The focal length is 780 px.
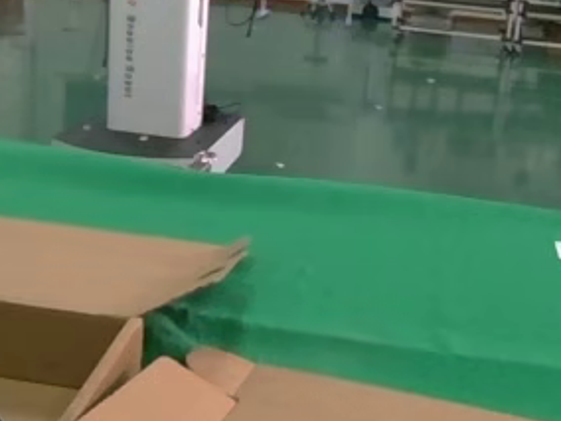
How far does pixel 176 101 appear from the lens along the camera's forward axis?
2.574 m

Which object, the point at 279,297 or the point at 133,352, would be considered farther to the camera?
the point at 279,297

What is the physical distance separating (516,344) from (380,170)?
273.6 centimetres

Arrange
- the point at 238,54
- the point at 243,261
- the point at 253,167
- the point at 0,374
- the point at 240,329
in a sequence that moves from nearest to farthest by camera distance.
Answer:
the point at 0,374
the point at 240,329
the point at 243,261
the point at 253,167
the point at 238,54

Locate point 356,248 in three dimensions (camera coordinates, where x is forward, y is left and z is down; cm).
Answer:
(67.7, -6.6, 3.1)

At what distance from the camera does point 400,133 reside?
3731 millimetres

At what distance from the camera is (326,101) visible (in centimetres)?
416.0

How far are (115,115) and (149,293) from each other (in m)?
2.173

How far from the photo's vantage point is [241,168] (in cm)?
317.7

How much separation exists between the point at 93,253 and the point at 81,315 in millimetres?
185

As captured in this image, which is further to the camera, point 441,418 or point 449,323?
point 449,323

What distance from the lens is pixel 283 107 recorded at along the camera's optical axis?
3990mm

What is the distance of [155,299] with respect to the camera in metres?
0.490

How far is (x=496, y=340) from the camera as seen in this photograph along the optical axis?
0.548 m

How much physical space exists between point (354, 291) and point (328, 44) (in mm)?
5083

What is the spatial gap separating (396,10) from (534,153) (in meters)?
2.850

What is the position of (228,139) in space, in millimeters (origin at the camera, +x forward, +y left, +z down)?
(2733, 184, -254)

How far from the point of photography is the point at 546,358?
530 mm

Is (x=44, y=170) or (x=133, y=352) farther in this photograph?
(x=44, y=170)

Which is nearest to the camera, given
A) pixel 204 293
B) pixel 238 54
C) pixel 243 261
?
pixel 204 293

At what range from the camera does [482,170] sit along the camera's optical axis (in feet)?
10.990

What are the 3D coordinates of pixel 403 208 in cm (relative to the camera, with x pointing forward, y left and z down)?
(76.8, -12.2, -0.3)

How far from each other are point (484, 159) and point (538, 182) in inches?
11.81
